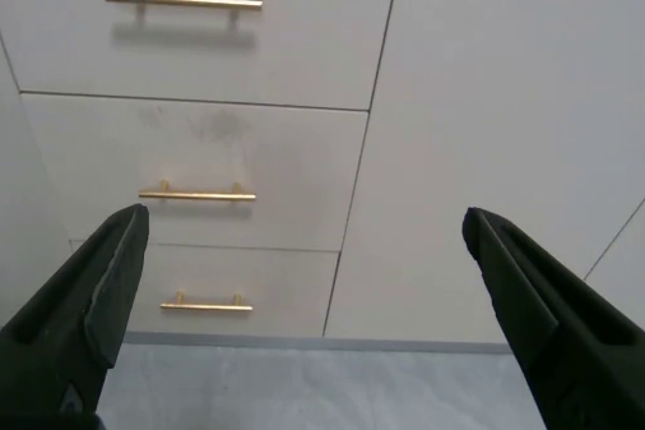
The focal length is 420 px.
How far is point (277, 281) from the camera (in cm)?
69.6
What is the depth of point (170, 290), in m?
0.706
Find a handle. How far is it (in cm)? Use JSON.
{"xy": [180, 305], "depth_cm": 71.7}
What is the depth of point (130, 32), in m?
0.439
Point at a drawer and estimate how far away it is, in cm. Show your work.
Pixel: (289, 55)
Endpoints: (8, 54), (379, 54)
Span in the image = 379 - 8 = 371 px
Real span ~ 40.4 cm
Distance from the camera = focal length * real span / span in the image = 420 * 40.4 / 371 = 45.7 cm
